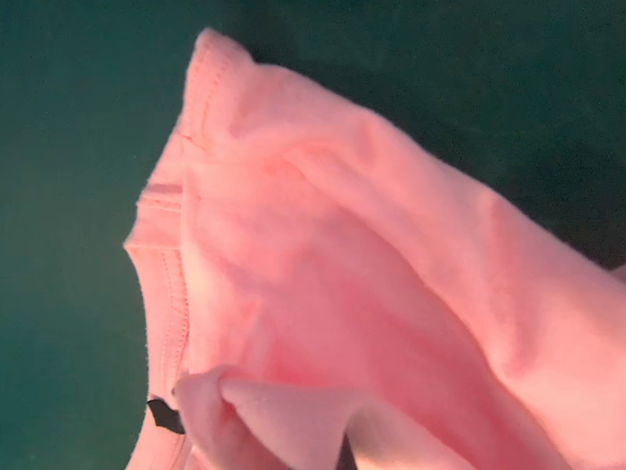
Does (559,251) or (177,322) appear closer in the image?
(559,251)

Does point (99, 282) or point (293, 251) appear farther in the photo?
point (99, 282)

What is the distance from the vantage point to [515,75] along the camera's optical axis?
109mm

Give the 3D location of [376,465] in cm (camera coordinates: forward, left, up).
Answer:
(11.1, -1.8, -6.0)

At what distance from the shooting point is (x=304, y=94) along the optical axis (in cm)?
12.0

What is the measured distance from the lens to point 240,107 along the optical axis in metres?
0.124

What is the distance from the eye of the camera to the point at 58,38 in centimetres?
15.7

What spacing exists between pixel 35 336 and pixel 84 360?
33 millimetres

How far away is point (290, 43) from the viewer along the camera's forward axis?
0.418 ft

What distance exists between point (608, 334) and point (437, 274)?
4.9cm

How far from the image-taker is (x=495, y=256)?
113 mm

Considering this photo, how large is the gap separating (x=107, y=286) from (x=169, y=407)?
0.061m

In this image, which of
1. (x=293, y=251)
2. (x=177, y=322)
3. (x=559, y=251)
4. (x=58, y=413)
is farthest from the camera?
(x=58, y=413)

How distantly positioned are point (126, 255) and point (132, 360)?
53 millimetres

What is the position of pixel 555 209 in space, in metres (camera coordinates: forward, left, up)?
(0.116, -0.077, 0.008)

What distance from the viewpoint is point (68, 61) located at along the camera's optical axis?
0.520 ft

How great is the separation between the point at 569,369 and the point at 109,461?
23.3 centimetres

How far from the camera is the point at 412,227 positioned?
0.120 meters

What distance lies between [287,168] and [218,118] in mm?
28

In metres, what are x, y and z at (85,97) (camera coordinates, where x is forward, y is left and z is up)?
(0.161, 0.097, 0.056)

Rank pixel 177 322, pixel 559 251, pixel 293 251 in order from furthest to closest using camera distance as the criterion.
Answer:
pixel 177 322 → pixel 293 251 → pixel 559 251

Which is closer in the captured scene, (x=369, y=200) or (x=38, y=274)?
(x=369, y=200)

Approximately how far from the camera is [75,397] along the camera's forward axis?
0.218 metres
